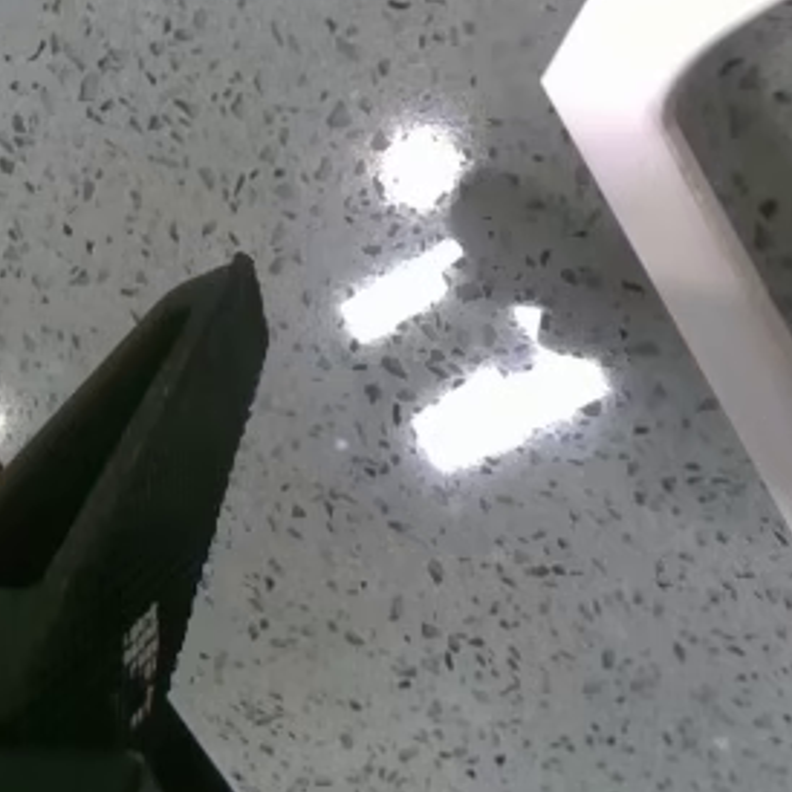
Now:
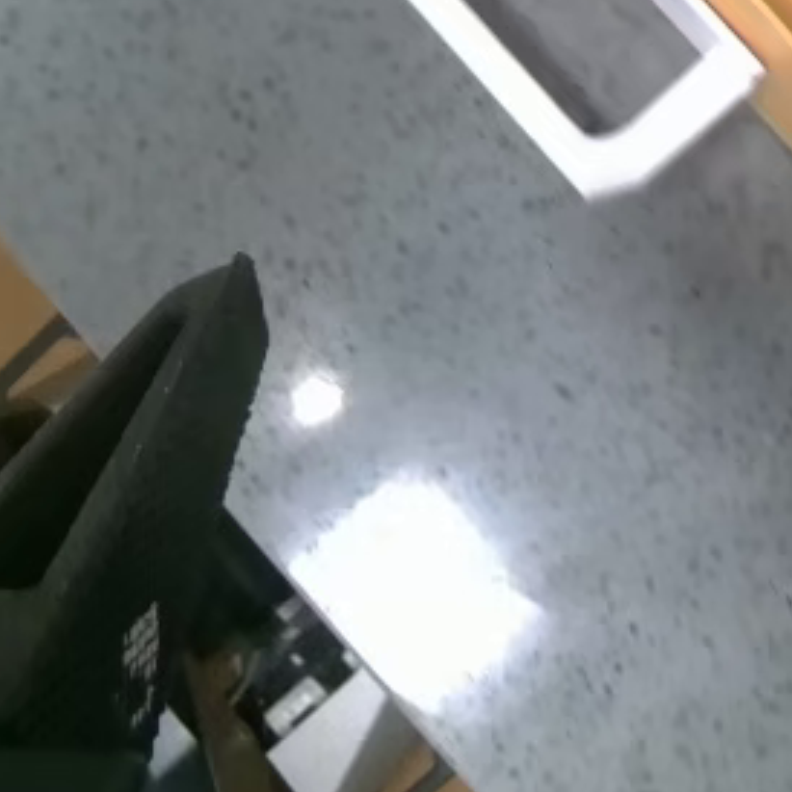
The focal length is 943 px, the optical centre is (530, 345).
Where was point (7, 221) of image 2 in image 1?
[11, 444]
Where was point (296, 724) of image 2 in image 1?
hidden
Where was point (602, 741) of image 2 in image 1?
out of view
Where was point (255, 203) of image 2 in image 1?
[387, 531]
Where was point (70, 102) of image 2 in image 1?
[108, 296]
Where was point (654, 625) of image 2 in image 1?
out of view
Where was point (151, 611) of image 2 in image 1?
on the gripper
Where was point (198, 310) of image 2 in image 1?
on the gripper
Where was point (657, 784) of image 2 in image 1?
out of view
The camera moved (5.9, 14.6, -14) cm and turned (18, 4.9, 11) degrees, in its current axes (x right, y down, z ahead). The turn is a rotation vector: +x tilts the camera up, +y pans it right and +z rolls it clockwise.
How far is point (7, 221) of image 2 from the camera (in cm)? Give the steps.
In image 1: (11, 444)
Lens distortion: small
Without the rotation = (11, 444) rotated by (-18, -4.9, -11) degrees = (-101, 907)
Parallax in y = 907 - 221 = 686 px
Pixels from centre = 907 - 345 = 562 px
Depth = (focal length × move down - pixels from centre × move ahead) / parallax = (943 × 14.6 - 562 × (-14)) / 686 = (13767.8 - (-7868)) / 686 = 21635.8 / 686 = 31.5 cm
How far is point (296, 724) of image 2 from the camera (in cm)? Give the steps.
In image 1: hidden, so can't triangulate
Depth by eye ≈ 91.5 cm
